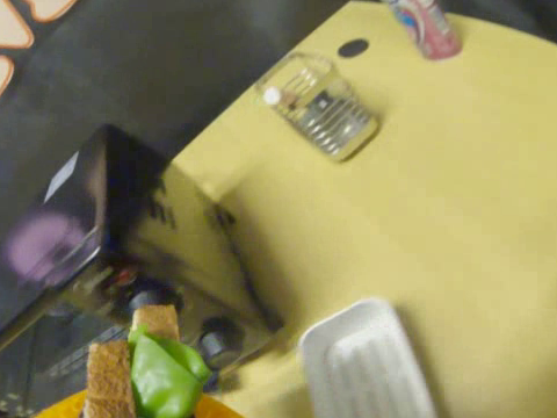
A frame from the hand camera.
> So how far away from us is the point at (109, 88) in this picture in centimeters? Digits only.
59
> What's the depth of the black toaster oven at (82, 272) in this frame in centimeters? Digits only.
19
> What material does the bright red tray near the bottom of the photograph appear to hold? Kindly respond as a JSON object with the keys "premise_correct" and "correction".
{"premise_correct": false, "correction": "The tray near the bottom is white, not bright red, and it appears to be empty."}
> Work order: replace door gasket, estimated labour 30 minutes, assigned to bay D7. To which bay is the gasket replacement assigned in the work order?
The gasket replacement is assigned to bay D7.
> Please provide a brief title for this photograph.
Tabletop with Appliance, Tray and Can
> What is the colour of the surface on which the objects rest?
The surface is yellow.
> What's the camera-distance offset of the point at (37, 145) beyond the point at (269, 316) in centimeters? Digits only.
28
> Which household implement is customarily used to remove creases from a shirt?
A clothes iron
